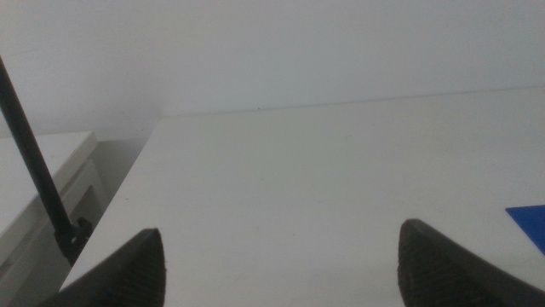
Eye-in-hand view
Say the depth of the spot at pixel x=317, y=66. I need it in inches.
Maybe 23.2 inches.
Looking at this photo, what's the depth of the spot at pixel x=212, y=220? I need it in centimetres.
Roughly 38.7 centimetres from the viewpoint.
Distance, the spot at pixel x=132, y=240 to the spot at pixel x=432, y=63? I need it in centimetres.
Looks like 57.6 centimetres.
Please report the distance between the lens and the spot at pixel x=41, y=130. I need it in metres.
Looks like 0.648 metres.
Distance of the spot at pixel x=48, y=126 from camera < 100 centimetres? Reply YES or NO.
YES.
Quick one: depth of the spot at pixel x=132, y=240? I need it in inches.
Maybe 4.1 inches.
